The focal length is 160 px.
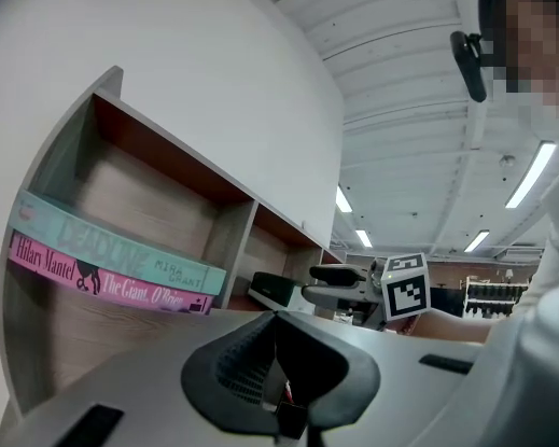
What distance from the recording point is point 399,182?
2239 mm

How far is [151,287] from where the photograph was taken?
13.7 cm

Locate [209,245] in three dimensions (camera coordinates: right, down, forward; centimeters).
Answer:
(-15.3, 4.6, 33.4)

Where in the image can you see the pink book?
[103,279]

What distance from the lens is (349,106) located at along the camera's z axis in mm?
1458

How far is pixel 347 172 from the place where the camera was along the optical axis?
8.003ft

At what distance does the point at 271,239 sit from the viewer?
0.517 m

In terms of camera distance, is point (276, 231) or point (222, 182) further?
point (276, 231)

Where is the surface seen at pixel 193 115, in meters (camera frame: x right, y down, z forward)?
(-0.202, -0.262, 0.324)

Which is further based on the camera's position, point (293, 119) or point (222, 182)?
point (293, 119)

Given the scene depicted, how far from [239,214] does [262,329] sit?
24.3cm

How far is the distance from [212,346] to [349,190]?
3.129 metres

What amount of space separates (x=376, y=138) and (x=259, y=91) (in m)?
1.844

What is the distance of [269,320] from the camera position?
9.5cm

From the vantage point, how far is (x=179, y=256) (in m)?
0.161

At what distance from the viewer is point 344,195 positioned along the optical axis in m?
2.251

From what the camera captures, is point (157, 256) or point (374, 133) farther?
point (374, 133)

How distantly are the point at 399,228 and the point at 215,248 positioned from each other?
4.485m
